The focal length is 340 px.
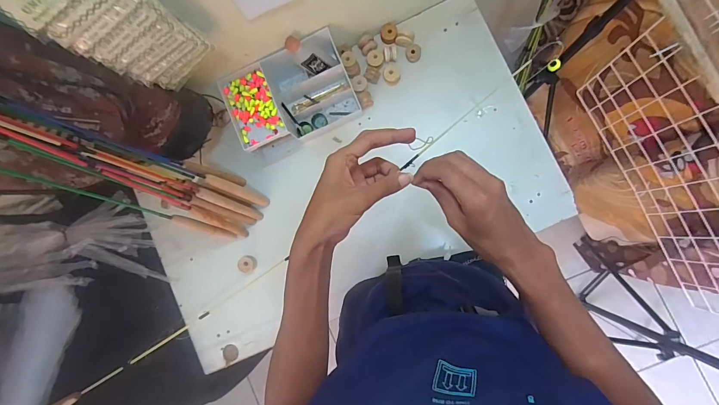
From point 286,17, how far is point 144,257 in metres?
0.559

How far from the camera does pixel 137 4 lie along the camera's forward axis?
1.161 feet

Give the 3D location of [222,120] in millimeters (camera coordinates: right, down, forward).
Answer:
(-294, -175, 728)

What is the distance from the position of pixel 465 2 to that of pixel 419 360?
677 millimetres

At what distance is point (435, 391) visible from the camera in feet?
0.975

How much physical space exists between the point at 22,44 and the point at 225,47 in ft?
0.926

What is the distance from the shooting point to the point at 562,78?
3.472 ft

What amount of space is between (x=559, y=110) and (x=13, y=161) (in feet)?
4.380

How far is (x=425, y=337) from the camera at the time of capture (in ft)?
1.214

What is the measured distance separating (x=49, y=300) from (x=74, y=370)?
160 millimetres

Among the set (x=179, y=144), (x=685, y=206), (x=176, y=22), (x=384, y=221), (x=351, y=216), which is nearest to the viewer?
(x=351, y=216)

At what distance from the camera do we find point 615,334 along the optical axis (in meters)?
1.227

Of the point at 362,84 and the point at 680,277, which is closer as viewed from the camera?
the point at 362,84

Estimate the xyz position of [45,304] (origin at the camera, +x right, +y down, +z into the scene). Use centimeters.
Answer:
(-67.1, 21.9, 72.6)

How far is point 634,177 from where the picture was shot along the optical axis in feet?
2.748

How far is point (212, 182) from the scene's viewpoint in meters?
0.557

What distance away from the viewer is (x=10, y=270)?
27.59 inches

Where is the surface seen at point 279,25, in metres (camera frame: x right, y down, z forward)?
(-0.131, -0.291, 0.558)

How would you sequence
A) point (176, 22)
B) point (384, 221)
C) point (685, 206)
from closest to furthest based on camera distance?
1. point (176, 22)
2. point (384, 221)
3. point (685, 206)

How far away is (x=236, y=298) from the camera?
719 mm

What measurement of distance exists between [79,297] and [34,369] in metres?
0.175

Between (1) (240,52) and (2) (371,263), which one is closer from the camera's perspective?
(1) (240,52)

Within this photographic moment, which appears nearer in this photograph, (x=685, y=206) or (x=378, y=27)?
(x=378, y=27)
